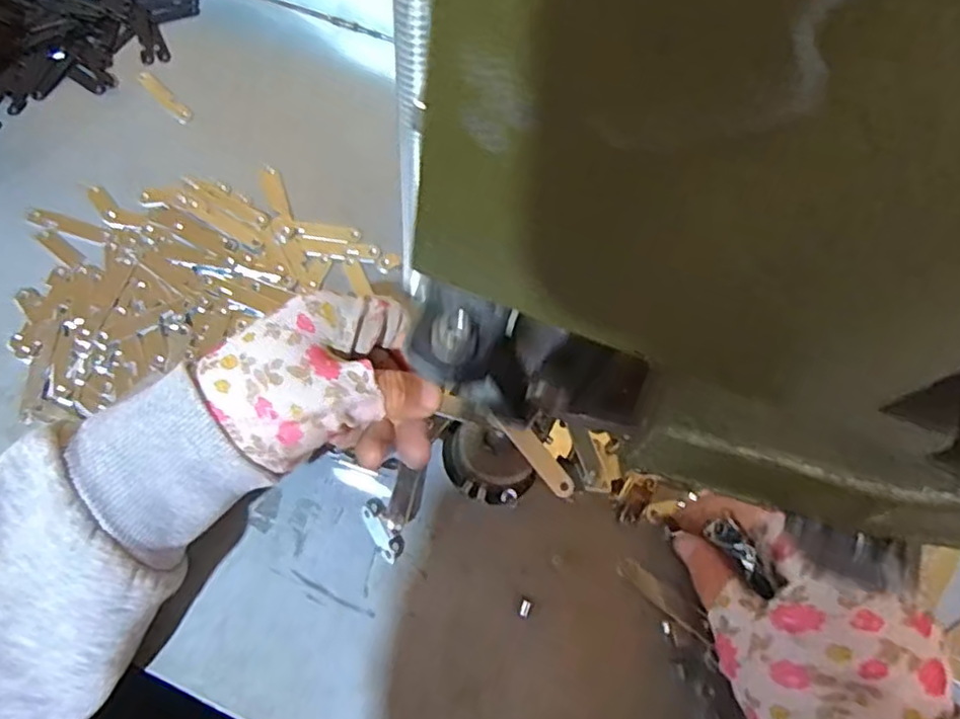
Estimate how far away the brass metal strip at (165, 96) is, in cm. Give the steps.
Edge pixels: (139, 73), (189, 121)
Real size ≈ 4.6 cm
Size in the image = sqrt((189 - 139)^2 + (121 - 73)^2) = 69 px
Focal length ≈ 670 px
Distance = focal length * real size / size in the image = 670 * 4.6 / 69 = 44.7 cm
